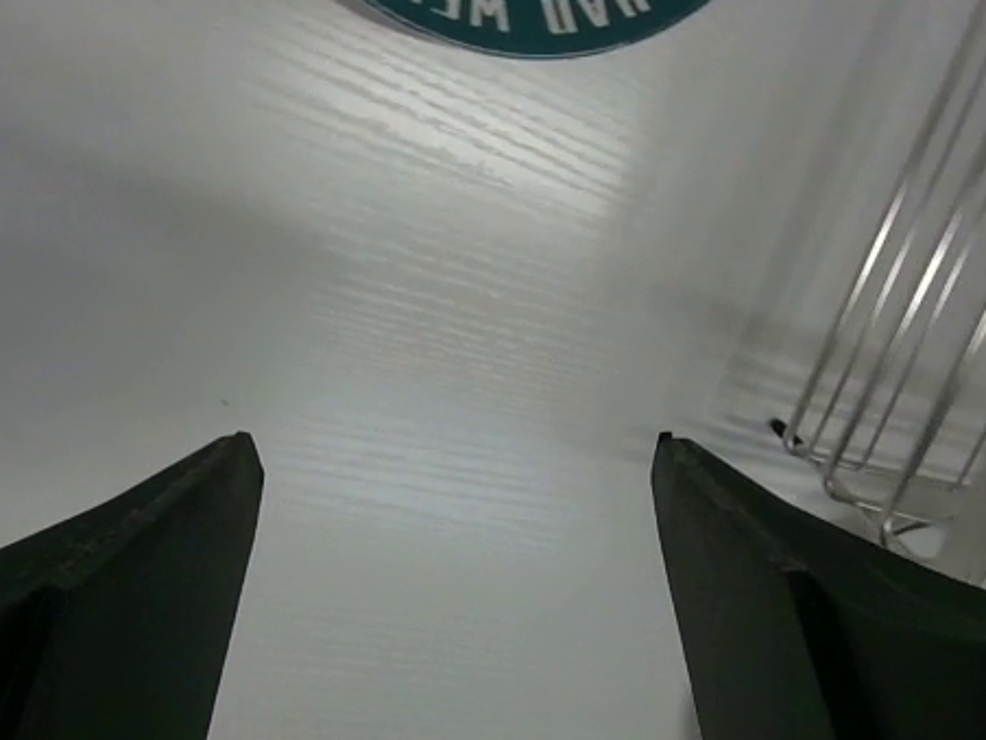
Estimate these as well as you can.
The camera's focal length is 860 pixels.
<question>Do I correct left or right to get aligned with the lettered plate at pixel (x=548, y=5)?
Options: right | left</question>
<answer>right</answer>
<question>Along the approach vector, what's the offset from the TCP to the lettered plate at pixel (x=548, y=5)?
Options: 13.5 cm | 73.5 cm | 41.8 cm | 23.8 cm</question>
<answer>13.5 cm</answer>
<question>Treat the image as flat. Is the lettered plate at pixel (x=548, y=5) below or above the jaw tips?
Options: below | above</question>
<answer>above</answer>
